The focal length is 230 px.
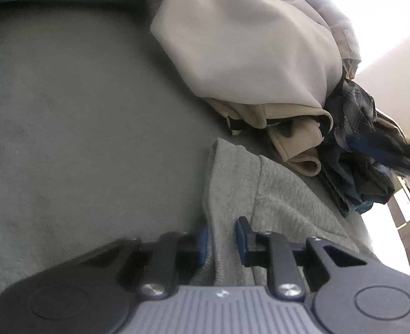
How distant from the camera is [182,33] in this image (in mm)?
215

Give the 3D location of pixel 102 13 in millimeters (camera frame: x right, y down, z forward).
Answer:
(-136, -195, 231)

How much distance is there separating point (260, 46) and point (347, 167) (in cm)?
22.7

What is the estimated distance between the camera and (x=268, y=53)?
212mm

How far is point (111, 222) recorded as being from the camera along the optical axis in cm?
11.4

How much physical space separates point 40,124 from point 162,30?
0.534 feet

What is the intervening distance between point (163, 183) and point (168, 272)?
0.088 m

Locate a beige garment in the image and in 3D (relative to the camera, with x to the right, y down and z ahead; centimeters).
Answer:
[244,41], at (3.9, -13.0, 21.4)

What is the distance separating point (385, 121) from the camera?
0.316 meters

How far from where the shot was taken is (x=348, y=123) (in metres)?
0.258

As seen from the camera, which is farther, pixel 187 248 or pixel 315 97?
pixel 315 97

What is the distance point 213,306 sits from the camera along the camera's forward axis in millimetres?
53

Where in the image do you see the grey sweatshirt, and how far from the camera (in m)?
(266, 200), 0.170 m

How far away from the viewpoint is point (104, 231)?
4.28 inches

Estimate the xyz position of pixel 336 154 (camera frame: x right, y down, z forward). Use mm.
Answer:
(190, -18, 299)

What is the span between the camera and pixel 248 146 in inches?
10.05

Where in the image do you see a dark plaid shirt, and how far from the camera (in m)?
(353, 104), 0.248 m

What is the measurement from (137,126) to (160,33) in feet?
0.389

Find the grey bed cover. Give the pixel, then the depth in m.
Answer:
(63,141), 0.120 m

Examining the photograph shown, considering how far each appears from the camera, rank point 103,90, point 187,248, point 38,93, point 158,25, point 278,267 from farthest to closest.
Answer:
point 158,25, point 103,90, point 38,93, point 187,248, point 278,267

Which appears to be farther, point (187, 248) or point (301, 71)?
point (301, 71)
